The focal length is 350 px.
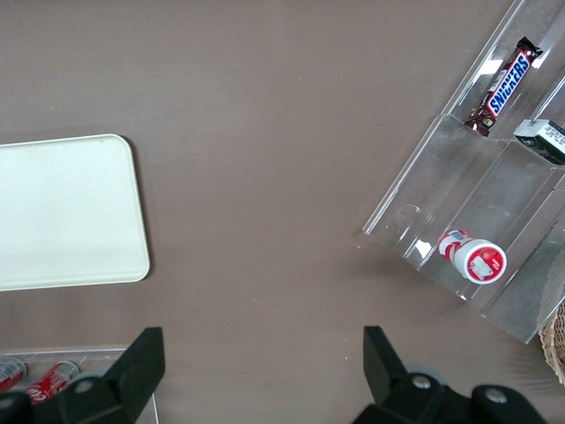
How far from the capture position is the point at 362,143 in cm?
57.0

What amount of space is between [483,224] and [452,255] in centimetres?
17.3

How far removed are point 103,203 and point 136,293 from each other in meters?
0.172

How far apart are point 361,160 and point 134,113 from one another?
383mm

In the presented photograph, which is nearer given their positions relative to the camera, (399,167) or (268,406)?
(399,167)

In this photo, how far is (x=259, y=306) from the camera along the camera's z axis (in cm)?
63.0

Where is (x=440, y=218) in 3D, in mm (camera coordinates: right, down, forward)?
(253, 15, 580)

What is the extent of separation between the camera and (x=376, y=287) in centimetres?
61.0

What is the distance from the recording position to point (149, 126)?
585mm

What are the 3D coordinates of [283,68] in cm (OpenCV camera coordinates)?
(-0.7, -22.4, 55.7)

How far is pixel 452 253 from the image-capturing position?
450 millimetres

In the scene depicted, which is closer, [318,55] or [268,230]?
[318,55]

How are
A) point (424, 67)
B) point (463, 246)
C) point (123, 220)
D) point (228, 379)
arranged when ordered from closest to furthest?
point (463, 246), point (424, 67), point (123, 220), point (228, 379)

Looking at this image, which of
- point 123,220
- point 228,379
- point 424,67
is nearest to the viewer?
point 424,67

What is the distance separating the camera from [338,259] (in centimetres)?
60.6

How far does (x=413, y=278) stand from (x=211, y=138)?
41.8 cm

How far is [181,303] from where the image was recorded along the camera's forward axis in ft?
2.092

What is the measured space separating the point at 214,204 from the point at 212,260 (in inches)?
3.95

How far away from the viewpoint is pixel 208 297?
0.633 m

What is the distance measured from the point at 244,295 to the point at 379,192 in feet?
0.973

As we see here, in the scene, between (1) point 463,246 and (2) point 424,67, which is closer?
(1) point 463,246

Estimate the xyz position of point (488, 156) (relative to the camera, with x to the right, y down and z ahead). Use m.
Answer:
(0.316, -0.083, 0.555)

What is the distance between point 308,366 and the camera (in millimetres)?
644
